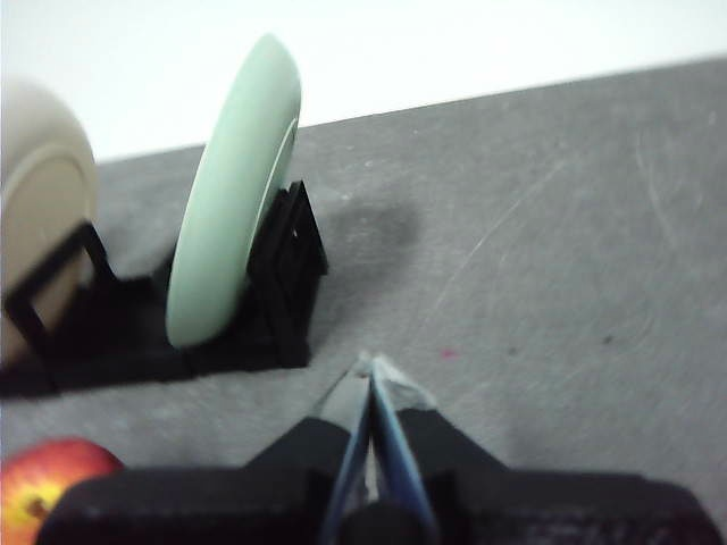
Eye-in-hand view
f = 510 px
Next: overall length of the sage-green plate at pixel [241, 170].
Answer: 0.179 meters
